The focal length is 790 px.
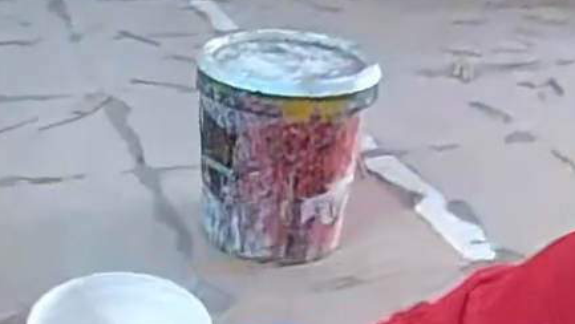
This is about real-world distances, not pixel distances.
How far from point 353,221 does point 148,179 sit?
16.50 inches

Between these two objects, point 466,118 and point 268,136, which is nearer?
point 268,136

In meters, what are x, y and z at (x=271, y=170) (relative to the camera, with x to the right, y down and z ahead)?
(-0.027, 0.014, 1.297)

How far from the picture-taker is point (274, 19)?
2.874 meters

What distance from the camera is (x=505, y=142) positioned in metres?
1.924

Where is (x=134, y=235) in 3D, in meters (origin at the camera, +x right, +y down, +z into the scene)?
(-0.281, 0.135, 1.439)

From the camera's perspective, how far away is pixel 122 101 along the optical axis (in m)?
1.907

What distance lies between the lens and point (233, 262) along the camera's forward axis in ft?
4.504

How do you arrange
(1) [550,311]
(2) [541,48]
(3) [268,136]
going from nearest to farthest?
(1) [550,311] → (3) [268,136] → (2) [541,48]

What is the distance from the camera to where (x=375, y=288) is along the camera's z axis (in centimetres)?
133.5

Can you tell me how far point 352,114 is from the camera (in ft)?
4.265

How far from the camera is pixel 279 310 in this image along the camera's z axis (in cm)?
126.9

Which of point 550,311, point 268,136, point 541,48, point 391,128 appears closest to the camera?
point 550,311

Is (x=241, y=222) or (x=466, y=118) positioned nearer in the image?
(x=241, y=222)

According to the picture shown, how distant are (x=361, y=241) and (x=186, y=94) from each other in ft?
2.487

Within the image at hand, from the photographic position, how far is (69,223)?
1434mm

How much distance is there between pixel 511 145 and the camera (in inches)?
75.34

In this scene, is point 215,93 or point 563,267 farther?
point 215,93

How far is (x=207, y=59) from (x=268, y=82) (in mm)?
145

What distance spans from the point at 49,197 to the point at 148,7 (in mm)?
1309

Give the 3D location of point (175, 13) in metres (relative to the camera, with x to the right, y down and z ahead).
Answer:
(-0.376, -0.498, 2.678)

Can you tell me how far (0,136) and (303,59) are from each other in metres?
0.694

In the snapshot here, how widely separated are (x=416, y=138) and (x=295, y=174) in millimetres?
613
